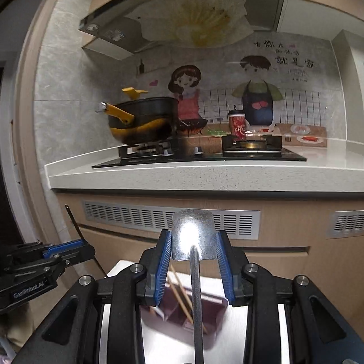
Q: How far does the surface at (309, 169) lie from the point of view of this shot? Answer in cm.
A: 27.9 cm or so.
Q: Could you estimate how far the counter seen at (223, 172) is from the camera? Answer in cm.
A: I'd say 34.6 cm.
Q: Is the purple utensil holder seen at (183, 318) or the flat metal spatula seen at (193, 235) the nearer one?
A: Going with the flat metal spatula.
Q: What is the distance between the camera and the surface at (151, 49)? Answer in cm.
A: I'd estimate 86.5 cm.
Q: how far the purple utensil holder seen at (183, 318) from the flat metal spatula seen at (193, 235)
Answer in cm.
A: About 24.7 cm.
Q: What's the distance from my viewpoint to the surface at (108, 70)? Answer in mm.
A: Maybe 882 mm.
